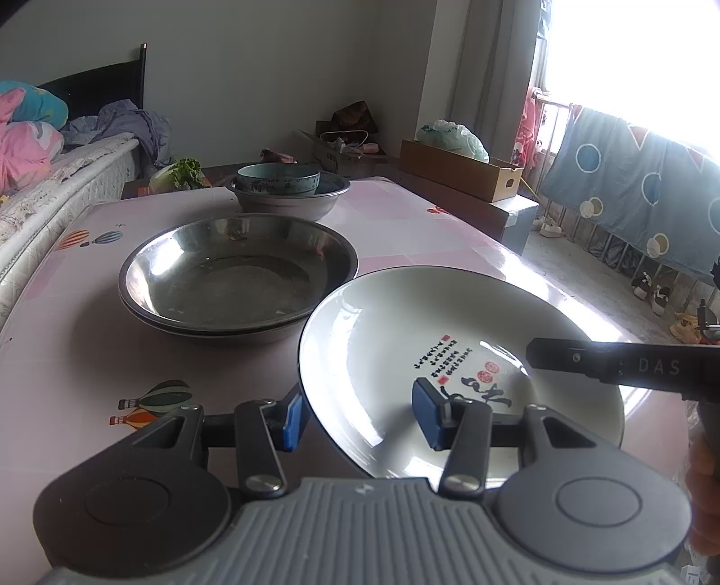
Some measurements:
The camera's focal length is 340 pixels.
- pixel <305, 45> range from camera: 148.2 cm
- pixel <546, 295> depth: 34.8 cm
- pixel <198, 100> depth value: 143.6 cm
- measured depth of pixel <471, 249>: 41.8 cm
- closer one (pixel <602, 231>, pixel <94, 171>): pixel <94, 171>
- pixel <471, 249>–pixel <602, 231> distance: 228.9 cm
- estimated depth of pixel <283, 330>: 20.4 cm
